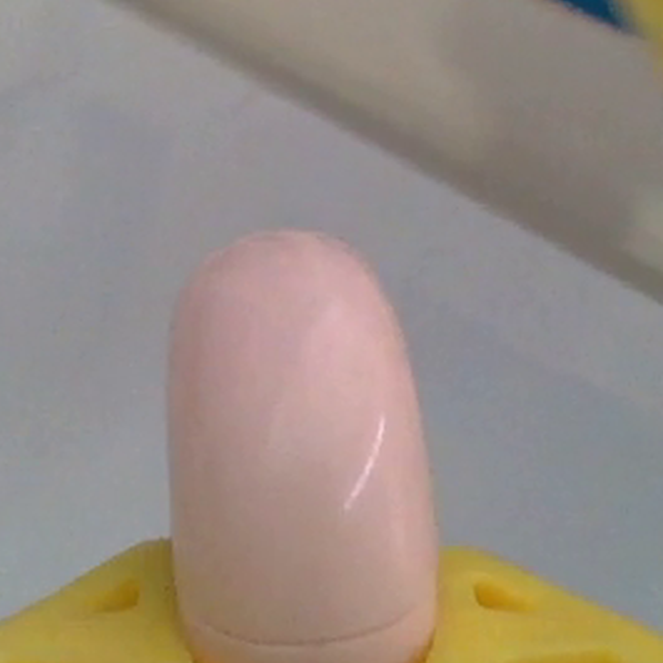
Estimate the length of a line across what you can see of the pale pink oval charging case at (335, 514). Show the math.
Physical size ~ 2.0 cm
Edge pixels: (170, 520), (434, 511)
Size in pixels = sqrt((434 - 170)**2 + (520 - 511)**2) = 264 px
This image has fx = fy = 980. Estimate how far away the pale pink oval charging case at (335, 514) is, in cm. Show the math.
Distance from the camera = focal length * physical size / size in pixels = 980 * 2.0 / 264 = 7.4 cm
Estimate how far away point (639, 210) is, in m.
0.662
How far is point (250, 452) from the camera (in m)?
0.069
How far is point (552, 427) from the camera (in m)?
0.481
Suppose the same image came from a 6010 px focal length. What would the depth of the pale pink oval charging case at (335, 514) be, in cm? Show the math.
Distance from the camera = focal length * physical size / size in pixels = 6010 * 2.0 / 264 = 45.5 cm
